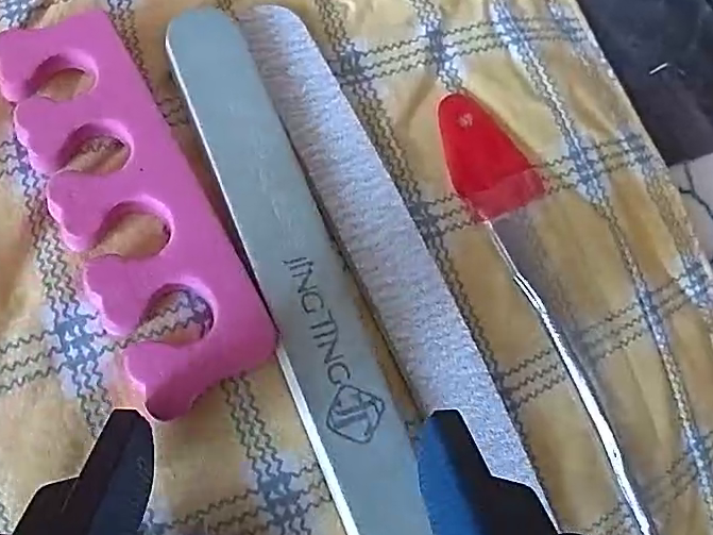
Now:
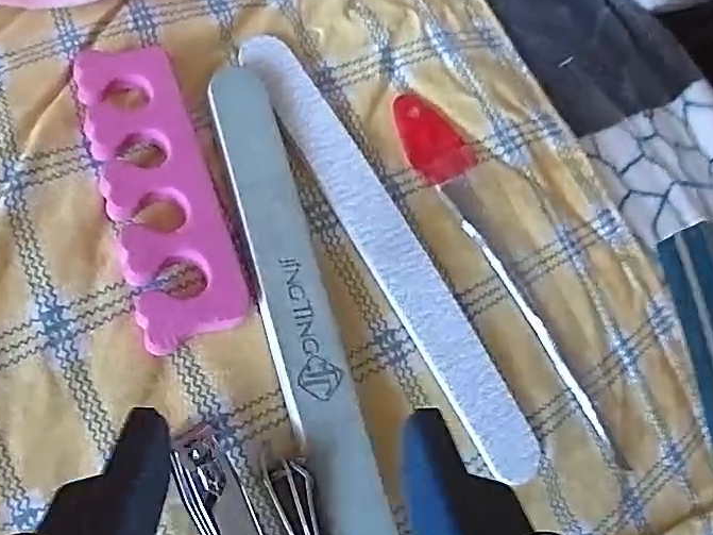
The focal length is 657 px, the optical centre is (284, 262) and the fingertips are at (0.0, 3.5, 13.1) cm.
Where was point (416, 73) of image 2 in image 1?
[472, 68]
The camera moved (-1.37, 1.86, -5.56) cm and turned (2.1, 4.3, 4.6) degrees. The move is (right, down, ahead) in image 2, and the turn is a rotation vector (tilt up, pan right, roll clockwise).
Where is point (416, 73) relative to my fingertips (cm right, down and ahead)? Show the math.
In image 1: (472, 68)
Lens distortion: too large to triangulate
Depth ~ 24.0 cm
Right of the camera ~ 5.0 cm
Down from the camera ~ -7.2 cm
Offset = (right, down, depth) - fingertips = (5.0, -7.2, 24.0) - (0.0, 3.5, 13.1) = (5.0, -10.7, 10.9) cm
Between the fingers? no
